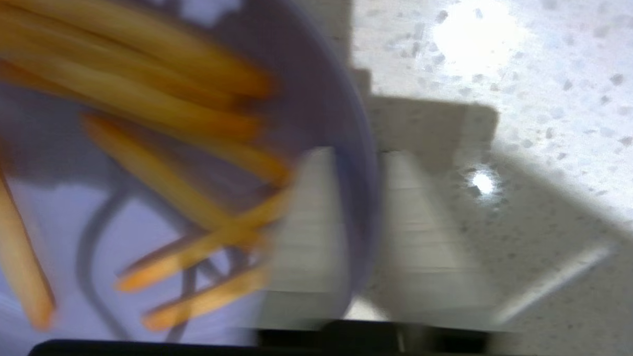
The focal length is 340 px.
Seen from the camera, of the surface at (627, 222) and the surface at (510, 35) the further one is the surface at (627, 222).
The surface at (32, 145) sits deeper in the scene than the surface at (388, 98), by 29 mm.
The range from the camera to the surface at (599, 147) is 108 mm.
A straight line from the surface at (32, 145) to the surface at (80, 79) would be 45 mm long.
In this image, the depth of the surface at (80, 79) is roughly 120 mm.
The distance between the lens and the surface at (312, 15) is 101 mm.
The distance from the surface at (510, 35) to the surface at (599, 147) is 50 mm.
